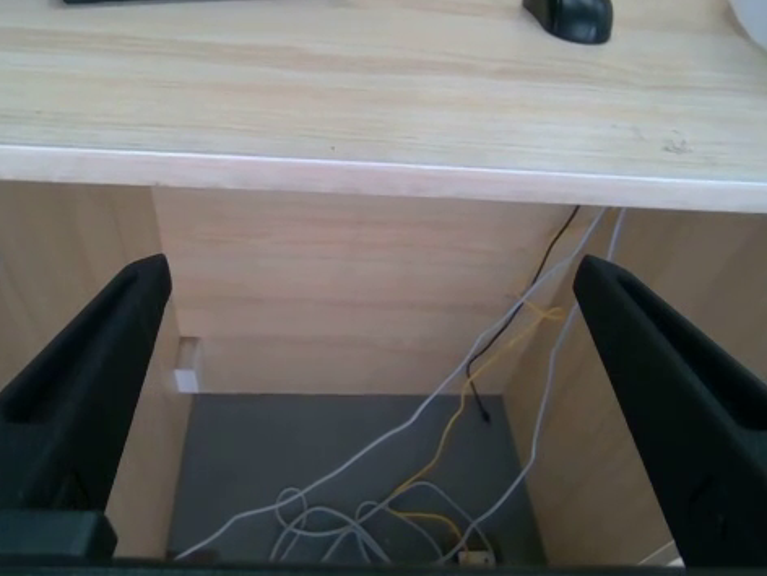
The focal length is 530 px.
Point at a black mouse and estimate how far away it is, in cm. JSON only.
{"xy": [577, 21], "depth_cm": 39.1}
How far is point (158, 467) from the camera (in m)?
0.938
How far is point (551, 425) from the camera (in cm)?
104.2
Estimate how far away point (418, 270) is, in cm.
97.1
